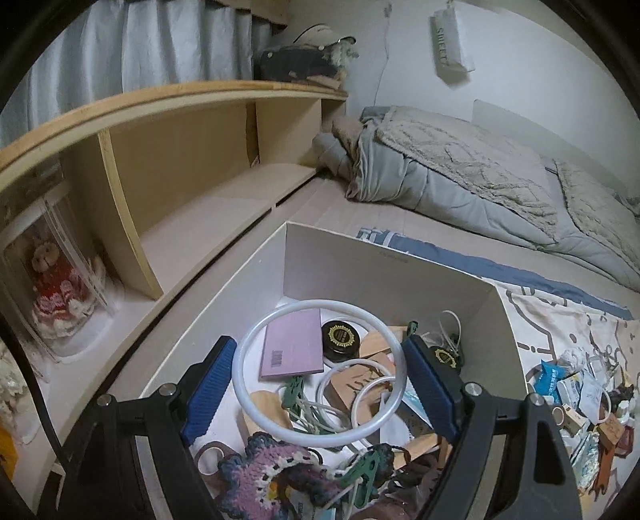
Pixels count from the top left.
Question: Does the spot at pixel <435, 79> lie farther from the camera than the spot at pixel <134, 323>?
Answer: yes

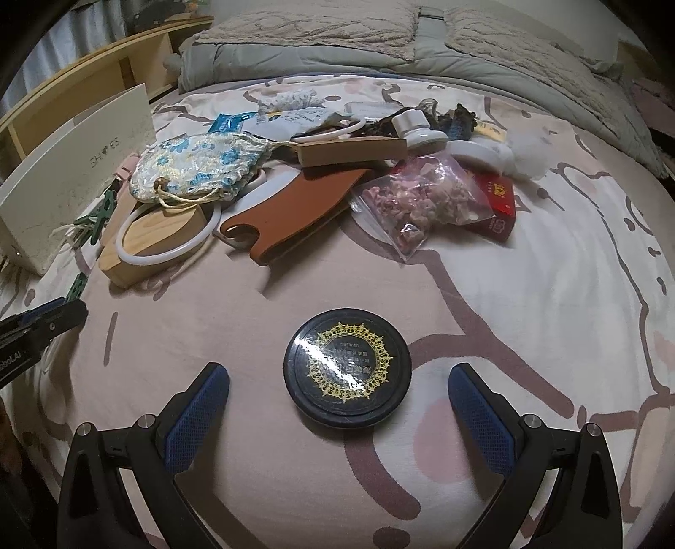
Question: Does the spot at pixel <379, 242> lie farther from the camera than the spot at pixel <260, 238>?
Answer: yes

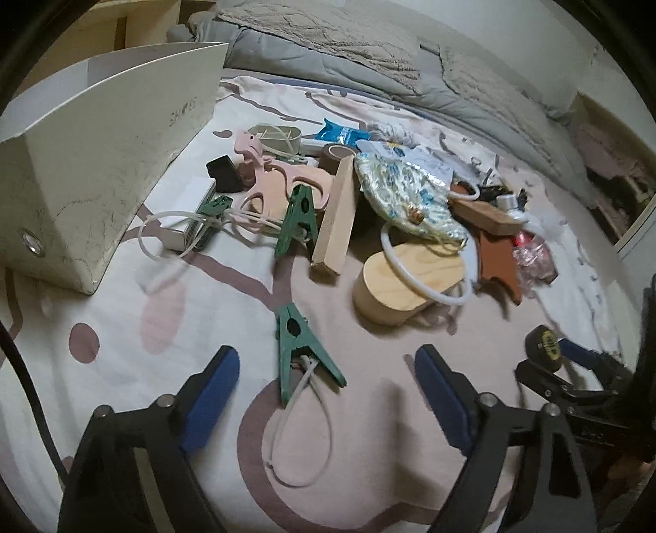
Question: Does the spot at pixel <447, 226> lie farther from the camera than the spot at pixel <206, 376>?
Answer: yes

